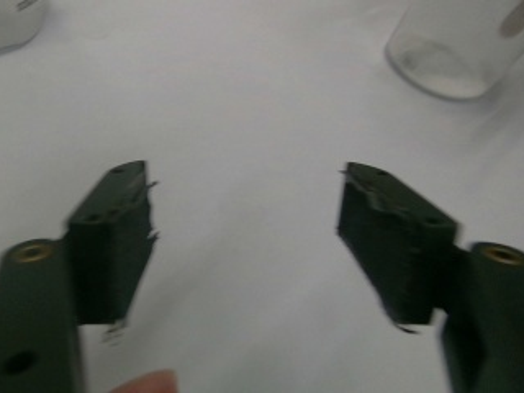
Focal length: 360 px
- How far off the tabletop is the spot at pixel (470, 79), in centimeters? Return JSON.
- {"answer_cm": 2.1}
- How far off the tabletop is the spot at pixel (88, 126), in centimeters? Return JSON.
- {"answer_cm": 0.0}
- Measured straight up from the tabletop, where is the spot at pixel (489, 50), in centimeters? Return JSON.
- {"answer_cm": 4.2}
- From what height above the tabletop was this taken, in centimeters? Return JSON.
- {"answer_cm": 13.9}
